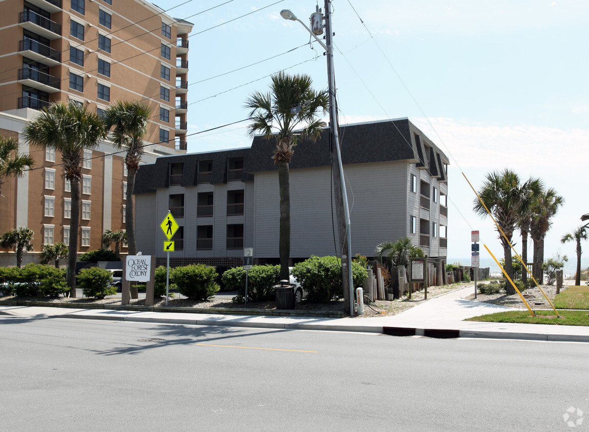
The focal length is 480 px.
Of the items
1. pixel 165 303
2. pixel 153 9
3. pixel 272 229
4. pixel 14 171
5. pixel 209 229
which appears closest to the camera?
pixel 165 303

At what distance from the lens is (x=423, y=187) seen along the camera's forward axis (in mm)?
34781

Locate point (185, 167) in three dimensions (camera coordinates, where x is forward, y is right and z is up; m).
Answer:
(37.03, -8.40, 3.74)

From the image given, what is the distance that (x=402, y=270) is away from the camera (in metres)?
22.4

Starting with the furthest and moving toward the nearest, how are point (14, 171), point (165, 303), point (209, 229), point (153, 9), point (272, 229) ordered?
point (153, 9)
point (209, 229)
point (272, 229)
point (14, 171)
point (165, 303)

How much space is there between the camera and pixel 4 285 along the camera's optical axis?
24.7 metres

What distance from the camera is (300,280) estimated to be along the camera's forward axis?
17.8m

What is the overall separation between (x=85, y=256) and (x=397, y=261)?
2716 cm

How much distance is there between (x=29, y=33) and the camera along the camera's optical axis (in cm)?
4581

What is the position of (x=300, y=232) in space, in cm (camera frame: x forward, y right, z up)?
(3147, 39, -106)

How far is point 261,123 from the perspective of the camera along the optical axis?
18906 millimetres

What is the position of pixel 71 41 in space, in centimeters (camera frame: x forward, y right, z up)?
(4797, -2231, 1744)

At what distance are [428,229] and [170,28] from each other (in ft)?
143

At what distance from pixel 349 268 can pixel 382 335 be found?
134 inches

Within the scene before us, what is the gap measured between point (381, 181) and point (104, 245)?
1235 inches

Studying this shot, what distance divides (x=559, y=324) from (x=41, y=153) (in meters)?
42.4

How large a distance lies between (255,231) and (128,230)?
11.2 meters

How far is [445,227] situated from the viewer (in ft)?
134

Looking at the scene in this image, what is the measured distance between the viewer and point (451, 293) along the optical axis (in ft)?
81.8

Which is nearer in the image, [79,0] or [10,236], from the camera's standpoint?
[10,236]

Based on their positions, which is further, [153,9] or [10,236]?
[153,9]

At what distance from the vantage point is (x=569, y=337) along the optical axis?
11.2 meters

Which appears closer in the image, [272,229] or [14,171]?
[14,171]
